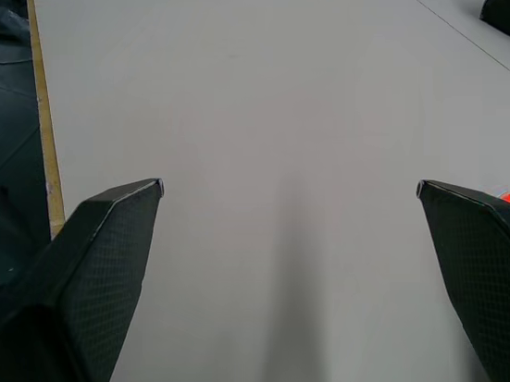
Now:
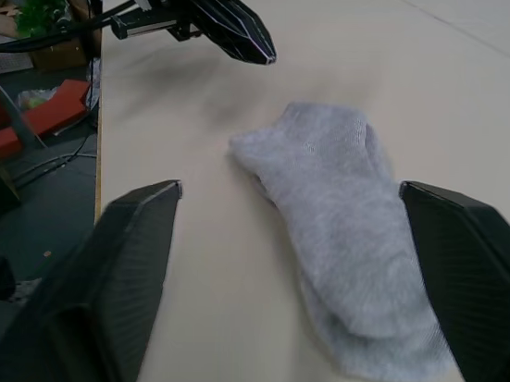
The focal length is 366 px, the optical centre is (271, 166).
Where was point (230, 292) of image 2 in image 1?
[160, 67]
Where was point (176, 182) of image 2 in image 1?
on the gripper
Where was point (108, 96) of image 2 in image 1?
out of view
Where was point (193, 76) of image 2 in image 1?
out of view
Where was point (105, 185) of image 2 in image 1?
out of view
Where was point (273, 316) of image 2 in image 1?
[194, 82]
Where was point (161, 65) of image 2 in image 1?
out of view
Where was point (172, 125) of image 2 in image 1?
out of view
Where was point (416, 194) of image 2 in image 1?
on the gripper
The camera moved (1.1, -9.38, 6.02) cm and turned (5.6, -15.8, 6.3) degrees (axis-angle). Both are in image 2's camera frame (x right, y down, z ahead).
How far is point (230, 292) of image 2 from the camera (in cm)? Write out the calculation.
Match in image 1: (160, 67)
Lens distortion: small
Corrected for the turn = (160, 67) rotated by (-5.6, 15.8, -6.3) degrees = (258, 115)
Parallax in y = 115 - 292 = -177 px
Pixels from centre = 115 - 166 = -51 px
Depth = (focal length * move down - pixels from centre * move ahead) / parallax = (366 * (-9.38) - (-51) * 6.02) / (-177) = (-3433.08 - (-307.02)) / (-177) = -3126.06 / (-177) = 17.7 cm
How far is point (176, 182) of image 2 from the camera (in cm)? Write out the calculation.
Match in image 1: it moves with the camera, so can't triangulate
Depth ≈ 10.3 cm
